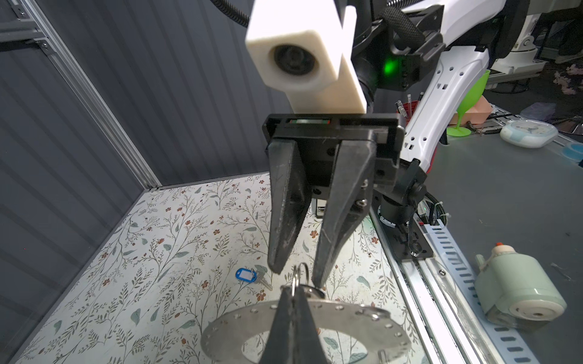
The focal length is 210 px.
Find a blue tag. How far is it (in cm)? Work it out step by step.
Pixel: (244, 274)
Endpoints: (235, 272), (257, 278)
Apparent size = sqrt((257 - 235)**2 + (278 - 272)**2) = 23 px
True size ~ 4.9 cm
Depth = focal length * true size / apparent size = 210 * 4.9 / 23 = 44.7 cm
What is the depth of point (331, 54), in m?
0.084
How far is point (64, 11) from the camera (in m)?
0.486
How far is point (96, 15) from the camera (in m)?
0.489
